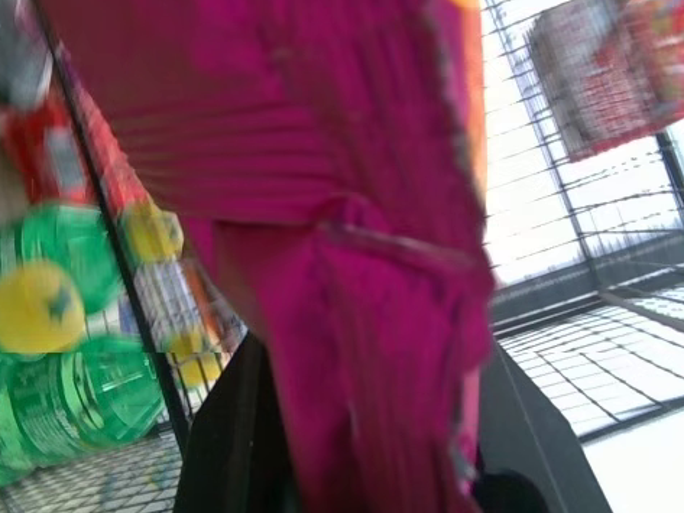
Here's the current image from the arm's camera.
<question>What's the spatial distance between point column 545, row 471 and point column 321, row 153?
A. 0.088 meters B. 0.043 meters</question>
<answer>B</answer>
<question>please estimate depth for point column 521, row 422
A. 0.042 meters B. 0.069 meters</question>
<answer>B</answer>
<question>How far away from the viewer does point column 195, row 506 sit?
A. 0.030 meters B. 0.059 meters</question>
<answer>B</answer>
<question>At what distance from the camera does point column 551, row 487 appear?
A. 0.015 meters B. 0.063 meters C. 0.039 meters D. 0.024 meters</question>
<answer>B</answer>
